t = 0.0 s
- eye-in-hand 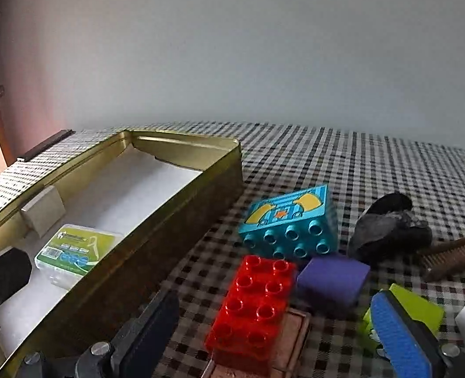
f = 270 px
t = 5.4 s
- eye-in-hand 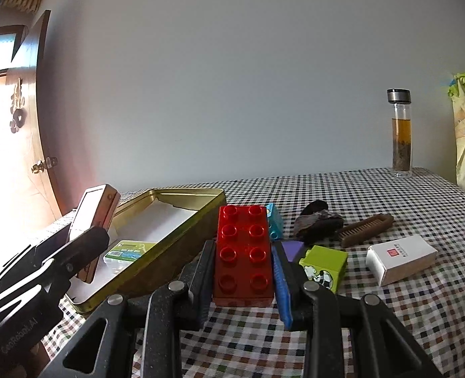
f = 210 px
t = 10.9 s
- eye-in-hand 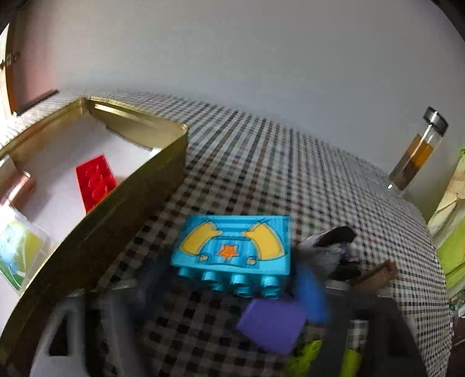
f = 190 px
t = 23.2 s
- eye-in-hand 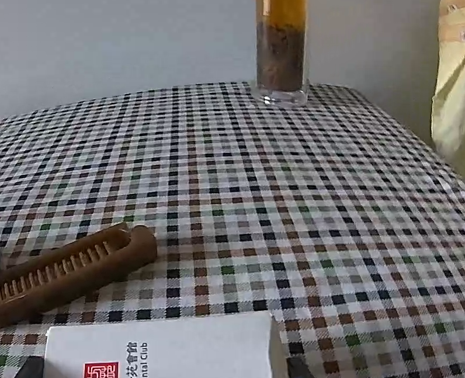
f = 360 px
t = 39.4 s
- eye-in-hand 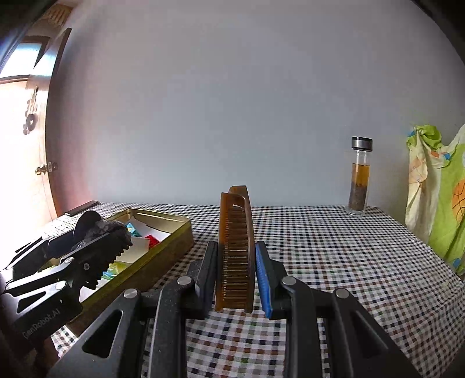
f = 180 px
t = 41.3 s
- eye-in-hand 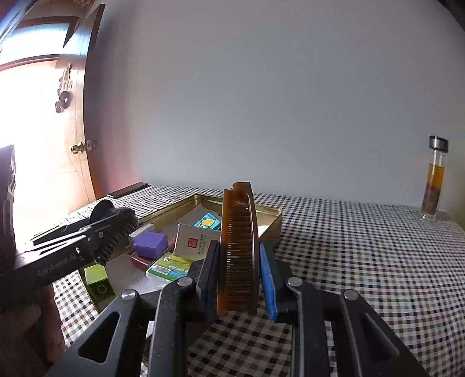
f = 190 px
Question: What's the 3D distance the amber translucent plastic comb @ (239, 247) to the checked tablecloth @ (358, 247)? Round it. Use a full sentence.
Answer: A straight line from the amber translucent plastic comb @ (239, 247) to the checked tablecloth @ (358, 247) would be 25 cm long.

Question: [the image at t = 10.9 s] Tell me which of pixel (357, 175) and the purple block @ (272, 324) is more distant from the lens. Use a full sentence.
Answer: Of the pair pixel (357, 175) and the purple block @ (272, 324), the one farther out is pixel (357, 175).

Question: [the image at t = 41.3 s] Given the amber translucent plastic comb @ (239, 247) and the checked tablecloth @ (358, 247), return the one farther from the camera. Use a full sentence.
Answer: Comparing how far the amber translucent plastic comb @ (239, 247) and the checked tablecloth @ (358, 247) are from the camera, the farther is the checked tablecloth.

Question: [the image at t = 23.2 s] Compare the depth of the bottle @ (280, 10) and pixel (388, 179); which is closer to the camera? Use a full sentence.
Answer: From the camera's viewpoint, the closer of the bottle @ (280, 10) and pixel (388, 179) is pixel (388, 179).

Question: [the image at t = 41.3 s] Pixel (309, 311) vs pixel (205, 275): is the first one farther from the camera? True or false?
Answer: false

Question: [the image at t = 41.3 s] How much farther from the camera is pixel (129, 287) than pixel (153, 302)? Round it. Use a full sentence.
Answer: Pixel (129, 287) sits deeper in the scene than pixel (153, 302), by 12 cm.

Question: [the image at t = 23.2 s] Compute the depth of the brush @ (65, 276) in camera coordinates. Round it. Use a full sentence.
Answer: Along the camera's viewing axis, the brush @ (65, 276) is 15 cm out.

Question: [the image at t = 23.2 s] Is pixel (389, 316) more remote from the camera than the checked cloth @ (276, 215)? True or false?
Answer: false

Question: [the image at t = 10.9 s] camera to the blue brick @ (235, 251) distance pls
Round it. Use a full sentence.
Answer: From the lens, the blue brick @ (235, 251) is about 9 cm away.

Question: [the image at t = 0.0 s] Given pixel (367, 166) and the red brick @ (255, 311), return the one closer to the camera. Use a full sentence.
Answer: Measured from the camera, the closer of pixel (367, 166) and the red brick @ (255, 311) is the red brick @ (255, 311).

